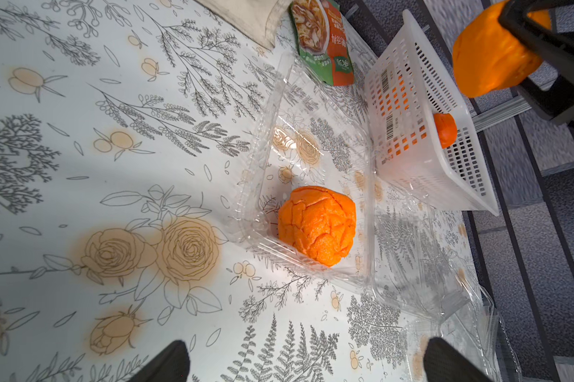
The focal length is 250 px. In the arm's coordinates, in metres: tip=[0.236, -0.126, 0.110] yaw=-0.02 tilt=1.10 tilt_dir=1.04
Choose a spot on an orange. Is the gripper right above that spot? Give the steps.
Orange: pixel (318, 212)
Where the gripper would land: (202, 341)
Gap right in the picture: about 0.052 m
Gap up in the picture: about 0.083 m
Picture right, in the arm's axes = (cos(yaw), sin(yaw)) = (cos(-0.02), sin(-0.02)) = (1.000, -0.020)
Picture up, in the arm's axes = (-sin(yaw), cos(yaw)) = (0.020, 1.000)
Move = gap right * picture right + gap up * picture up = 0.052 * (1.000, -0.020) + 0.083 * (0.020, 1.000) = (0.054, 0.082) m
Goal = tip + move = (0.236, -0.126) + (0.054, 0.082) = (0.290, -0.044) m
Distance to move = sqrt(0.054^2 + 0.082^2) = 0.098 m
Lined up (within 0.02 m)? 0.098 >= 0.02, so no
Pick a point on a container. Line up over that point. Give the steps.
Container: pixel (308, 144)
Where the gripper would land: (202, 341)
Gap right in the picture: about 0.092 m
Gap up in the picture: about 0.193 m
Picture right, in the arm's axes = (cos(yaw), sin(yaw)) = (cos(-0.02), sin(-0.02)) = (1.000, -0.020)
Picture up, in the arm's axes = (-sin(yaw), cos(yaw)) = (0.020, 1.000)
Move = gap right * picture right + gap up * picture up = 0.092 * (1.000, -0.020) + 0.193 * (0.020, 1.000) = (0.096, 0.191) m
Goal = tip + move = (0.236, -0.126) + (0.096, 0.191) = (0.332, 0.065) m
Distance to move = sqrt(0.096^2 + 0.191^2) = 0.214 m
Lined up already (within 0.02 m)? 0.214 >= 0.02, so no
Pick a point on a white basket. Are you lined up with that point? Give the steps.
White basket: pixel (444, 176)
Where the gripper would land: (202, 341)
Gap right in the picture: about 0.240 m
Gap up in the picture: about 0.172 m
Picture right, in the arm's axes = (cos(yaw), sin(yaw)) = (cos(-0.02), sin(-0.02)) = (1.000, -0.020)
Picture up, in the arm's axes = (-sin(yaw), cos(yaw)) = (0.020, 1.000)
Move = gap right * picture right + gap up * picture up = 0.240 * (1.000, -0.020) + 0.172 * (0.020, 1.000) = (0.243, 0.167) m
Goal = tip + move = (0.236, -0.126) + (0.243, 0.167) = (0.479, 0.041) m
Distance to move = sqrt(0.243^2 + 0.167^2) = 0.295 m
Lined up (within 0.02 m)? 0.295 >= 0.02, so no
